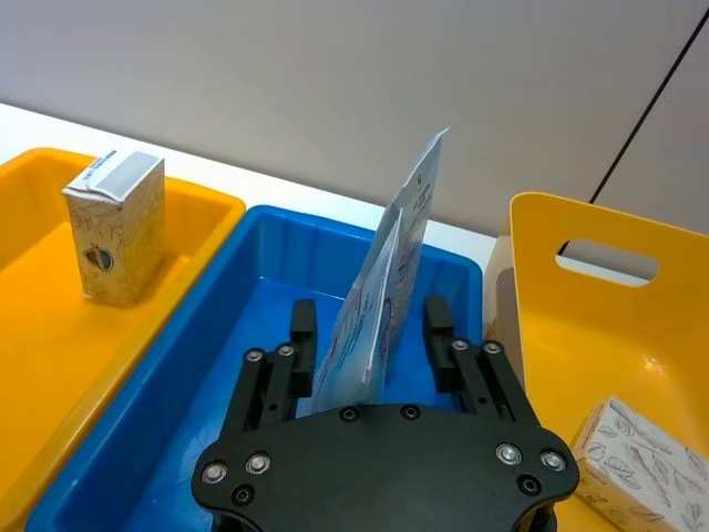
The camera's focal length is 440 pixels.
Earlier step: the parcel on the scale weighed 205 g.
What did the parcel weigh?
The parcel weighed 205 g.
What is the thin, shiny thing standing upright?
It looks like a flat plastic packet or pouch with printing on it.
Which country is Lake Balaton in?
Lake Balaton is in Hungary.
Can you tell how far the blue tray seen at x=223, y=367 is from the camera?
28.6 centimetres
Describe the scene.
A black two-fingered gripper reaches over a row of coloured plastic bins on a white surface against a pale wall. A thin, shiny packet stands upright between its fingers, above the middle bin. The bins on either side each hold a small patterned box.
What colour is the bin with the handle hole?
Yellow-orange
